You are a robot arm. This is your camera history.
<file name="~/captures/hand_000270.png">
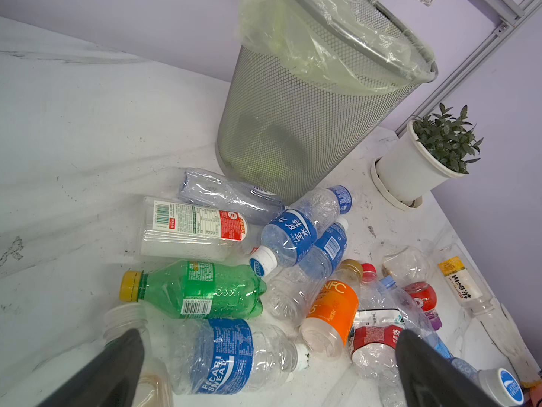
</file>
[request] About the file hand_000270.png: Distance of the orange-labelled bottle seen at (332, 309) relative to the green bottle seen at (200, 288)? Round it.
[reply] roughly 18 centimeters
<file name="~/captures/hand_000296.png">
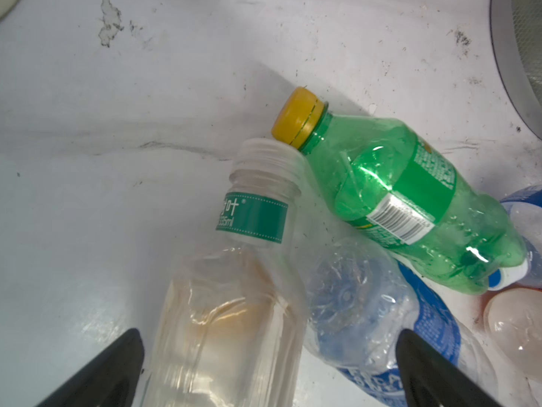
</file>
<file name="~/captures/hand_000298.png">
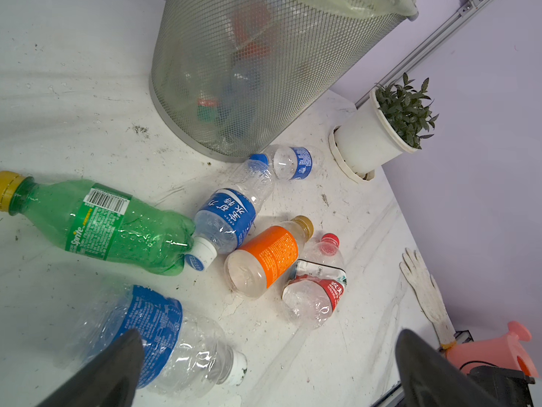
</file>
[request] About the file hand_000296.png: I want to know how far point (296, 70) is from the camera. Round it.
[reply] roughly 17 centimeters
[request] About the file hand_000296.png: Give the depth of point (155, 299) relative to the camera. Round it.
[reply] roughly 14 centimeters
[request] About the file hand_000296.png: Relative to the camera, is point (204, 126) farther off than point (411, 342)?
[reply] yes
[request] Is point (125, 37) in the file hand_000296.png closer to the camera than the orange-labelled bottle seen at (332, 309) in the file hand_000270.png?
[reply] yes
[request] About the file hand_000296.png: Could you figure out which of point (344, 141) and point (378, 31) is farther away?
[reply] point (378, 31)
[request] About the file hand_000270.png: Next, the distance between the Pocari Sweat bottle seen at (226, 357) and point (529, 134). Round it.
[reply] roughly 87 centimeters
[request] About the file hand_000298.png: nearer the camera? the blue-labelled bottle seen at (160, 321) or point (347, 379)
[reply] the blue-labelled bottle seen at (160, 321)
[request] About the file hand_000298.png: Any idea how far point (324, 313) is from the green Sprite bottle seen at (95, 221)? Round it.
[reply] roughly 27 centimeters
